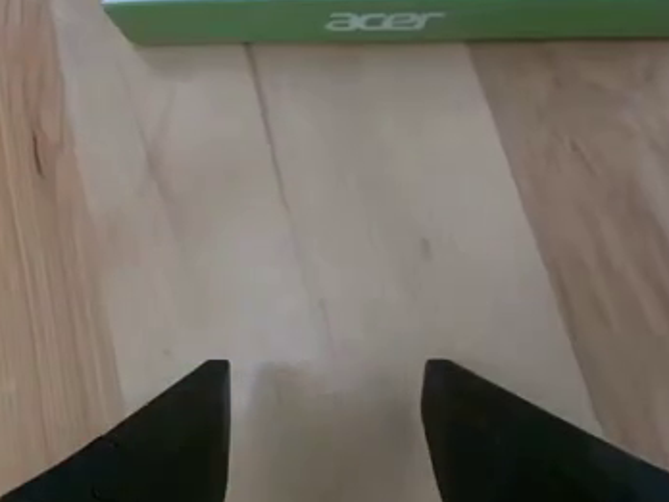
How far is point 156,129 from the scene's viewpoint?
13.8 cm

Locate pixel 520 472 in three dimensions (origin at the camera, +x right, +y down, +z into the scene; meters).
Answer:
(0.022, 0.026, 0.074)

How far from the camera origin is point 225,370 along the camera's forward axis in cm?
10.0

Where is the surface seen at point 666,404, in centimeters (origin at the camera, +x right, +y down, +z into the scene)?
(5.7, 2.7, 11.2)

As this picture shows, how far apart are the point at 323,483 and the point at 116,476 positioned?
0.062m

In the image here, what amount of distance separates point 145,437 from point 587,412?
0.079 metres

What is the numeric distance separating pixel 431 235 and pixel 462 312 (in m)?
0.016

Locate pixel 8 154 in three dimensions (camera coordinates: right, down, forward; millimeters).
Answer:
(-78, -23, 143)

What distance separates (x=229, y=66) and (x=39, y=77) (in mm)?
49

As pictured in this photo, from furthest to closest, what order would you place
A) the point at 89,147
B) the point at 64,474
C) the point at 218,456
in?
the point at 89,147, the point at 218,456, the point at 64,474

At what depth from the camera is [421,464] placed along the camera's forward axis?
115 millimetres

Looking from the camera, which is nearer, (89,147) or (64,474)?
(64,474)

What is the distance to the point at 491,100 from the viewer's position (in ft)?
0.421

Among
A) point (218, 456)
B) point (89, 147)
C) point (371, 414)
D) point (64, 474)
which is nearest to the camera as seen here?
point (64, 474)

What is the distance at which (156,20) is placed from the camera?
0.133m

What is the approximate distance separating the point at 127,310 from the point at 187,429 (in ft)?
0.202

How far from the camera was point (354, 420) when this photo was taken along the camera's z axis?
0.119 metres

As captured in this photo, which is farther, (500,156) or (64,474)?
(500,156)

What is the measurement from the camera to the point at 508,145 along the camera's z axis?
0.413ft

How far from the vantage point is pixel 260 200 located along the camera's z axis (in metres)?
0.131

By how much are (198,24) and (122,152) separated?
0.033 metres

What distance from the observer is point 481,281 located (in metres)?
0.121
